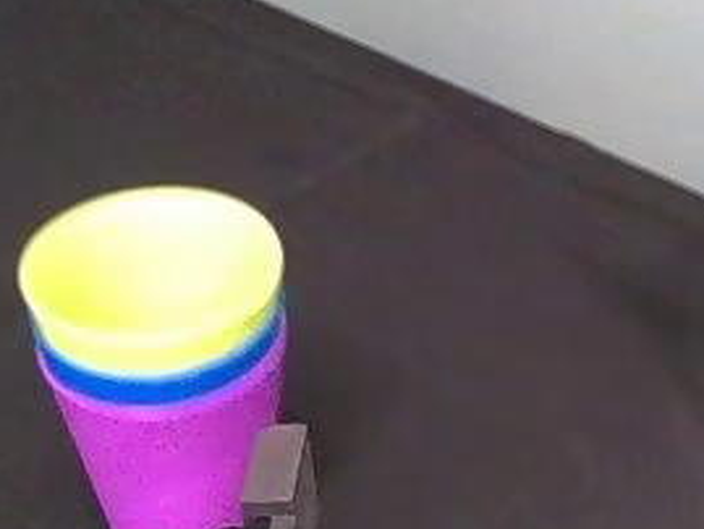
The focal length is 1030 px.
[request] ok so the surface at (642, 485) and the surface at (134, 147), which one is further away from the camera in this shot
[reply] surface at (134, 147)
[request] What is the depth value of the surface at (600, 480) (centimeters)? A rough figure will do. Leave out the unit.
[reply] 34
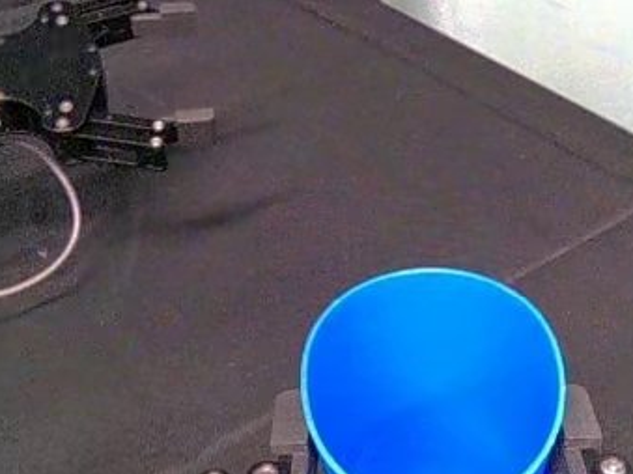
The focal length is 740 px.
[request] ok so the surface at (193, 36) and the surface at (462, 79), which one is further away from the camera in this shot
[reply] surface at (193, 36)
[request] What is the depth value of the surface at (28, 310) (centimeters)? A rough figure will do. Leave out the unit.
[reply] 40
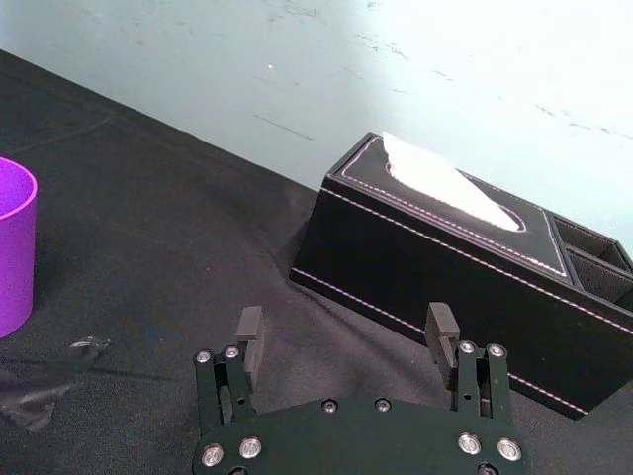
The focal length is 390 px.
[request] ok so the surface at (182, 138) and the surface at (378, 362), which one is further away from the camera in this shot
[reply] surface at (182, 138)
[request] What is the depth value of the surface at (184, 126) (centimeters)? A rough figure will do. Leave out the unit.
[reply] 77
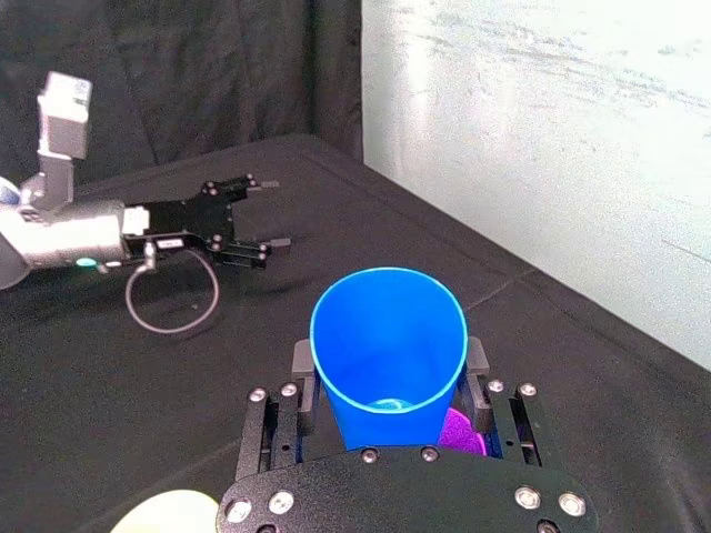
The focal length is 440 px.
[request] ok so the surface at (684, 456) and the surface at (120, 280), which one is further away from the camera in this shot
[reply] surface at (120, 280)
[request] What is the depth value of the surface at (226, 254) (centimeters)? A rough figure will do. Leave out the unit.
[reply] 41
